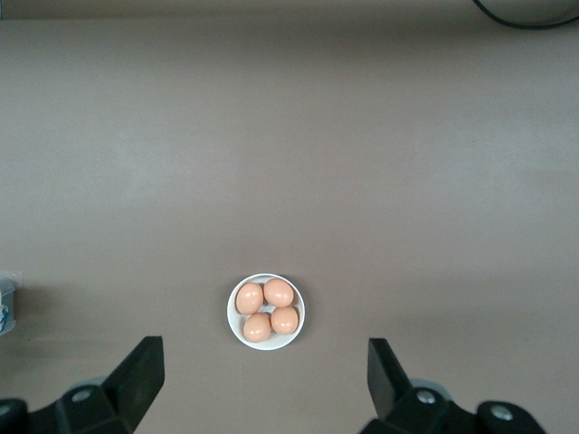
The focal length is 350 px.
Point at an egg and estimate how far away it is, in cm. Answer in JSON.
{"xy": [278, 293], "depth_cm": 52.3}
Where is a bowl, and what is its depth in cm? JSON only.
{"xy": [276, 341], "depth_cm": 53.8}
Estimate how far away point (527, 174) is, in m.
0.56
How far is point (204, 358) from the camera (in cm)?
58.5
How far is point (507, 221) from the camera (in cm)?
56.0
